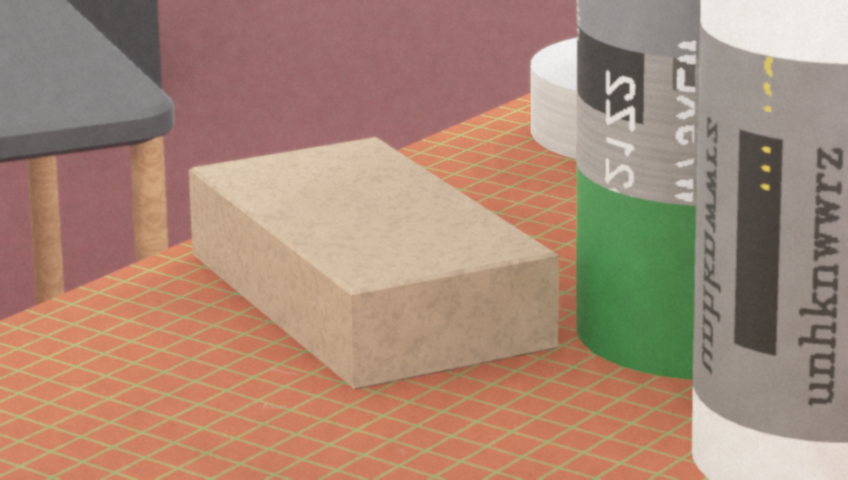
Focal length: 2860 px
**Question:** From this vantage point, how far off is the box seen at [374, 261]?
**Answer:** 62.3 centimeters

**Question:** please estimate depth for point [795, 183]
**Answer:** 53.5 centimeters

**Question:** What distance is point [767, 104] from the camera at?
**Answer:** 53.3 centimeters

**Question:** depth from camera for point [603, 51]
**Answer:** 60.6 centimeters

